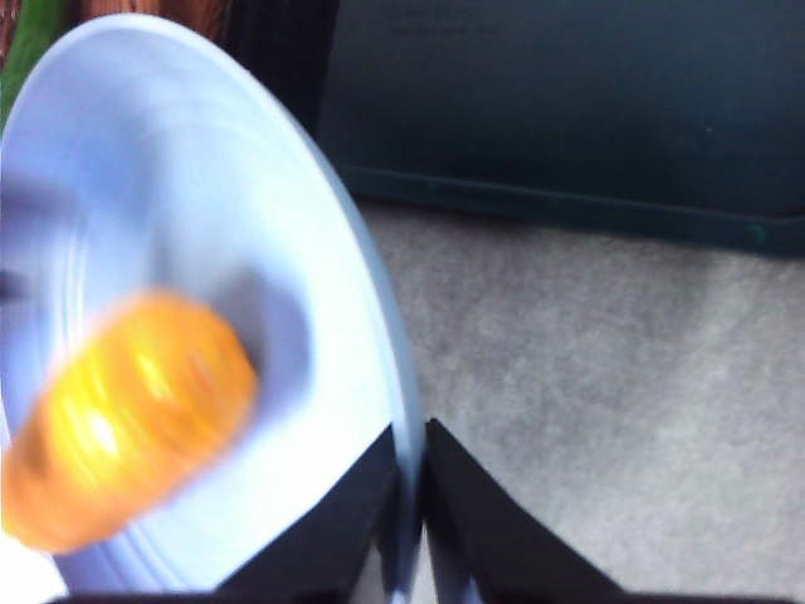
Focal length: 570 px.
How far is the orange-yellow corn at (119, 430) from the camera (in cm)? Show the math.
True size ≈ 4.5 cm
Edges: (59, 370), (178, 489)
Apparent size = √((178 - 59)² + (489 - 370)²) = 168 px
Distance from the camera = focal length · true size / apparent size = 570 · 4.5 / 168 = 15.3 cm
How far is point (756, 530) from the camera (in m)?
0.166
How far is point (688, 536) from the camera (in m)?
0.175
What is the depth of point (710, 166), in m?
0.172
